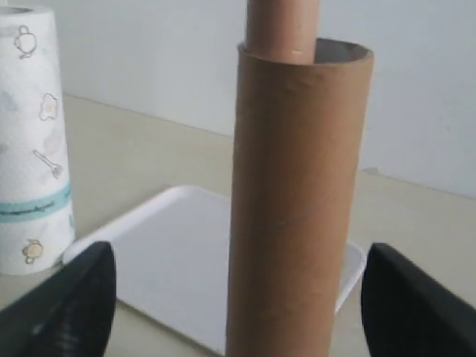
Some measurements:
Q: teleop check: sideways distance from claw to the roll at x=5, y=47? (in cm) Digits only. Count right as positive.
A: -18.8
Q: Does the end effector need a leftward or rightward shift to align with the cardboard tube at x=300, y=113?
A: right
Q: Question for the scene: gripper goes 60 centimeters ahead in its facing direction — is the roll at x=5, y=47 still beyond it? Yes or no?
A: no
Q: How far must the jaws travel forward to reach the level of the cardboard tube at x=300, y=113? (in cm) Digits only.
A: 4.9
